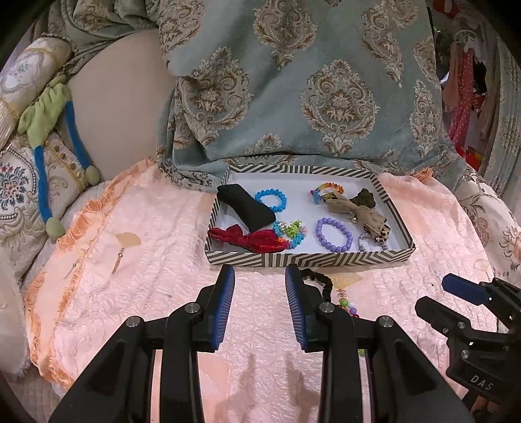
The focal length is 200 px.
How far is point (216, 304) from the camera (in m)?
0.081
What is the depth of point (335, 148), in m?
0.435
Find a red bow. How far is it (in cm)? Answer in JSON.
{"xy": [261, 237], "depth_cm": 29.5}
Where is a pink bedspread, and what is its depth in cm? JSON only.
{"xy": [259, 376], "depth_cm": 16.5}
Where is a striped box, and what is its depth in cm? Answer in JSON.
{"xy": [391, 256], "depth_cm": 25.5}
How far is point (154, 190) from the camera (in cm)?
43.9
